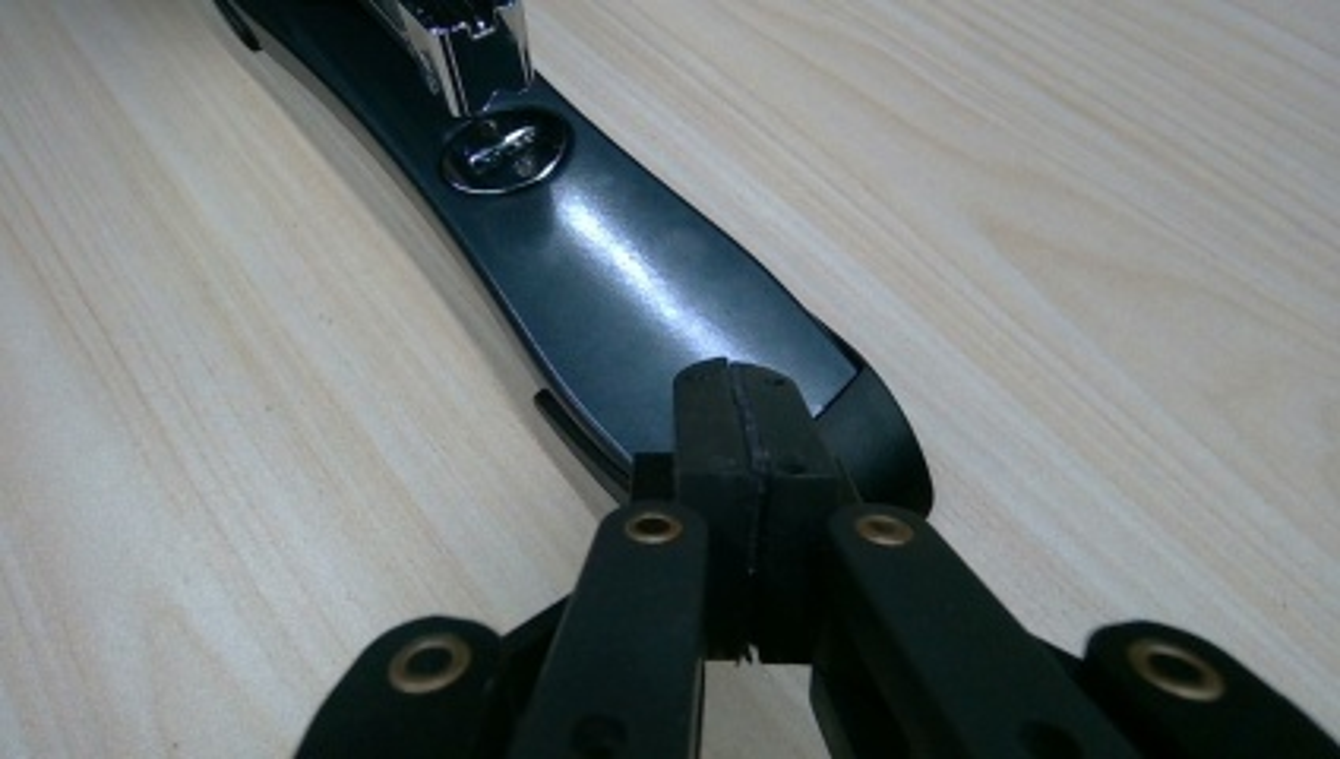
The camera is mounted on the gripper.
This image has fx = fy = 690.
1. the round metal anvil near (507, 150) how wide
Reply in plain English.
About 2.5 centimeters.
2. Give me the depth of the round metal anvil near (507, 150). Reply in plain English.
It's 14.1 centimeters away.
